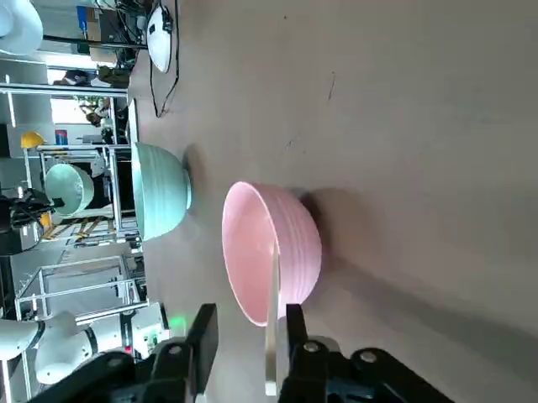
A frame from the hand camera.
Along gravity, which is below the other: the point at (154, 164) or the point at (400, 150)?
The point at (400, 150)
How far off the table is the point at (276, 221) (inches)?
2.1 inches
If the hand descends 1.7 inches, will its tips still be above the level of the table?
Yes
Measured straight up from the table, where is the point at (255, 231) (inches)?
1.1 inches
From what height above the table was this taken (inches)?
6.2 inches
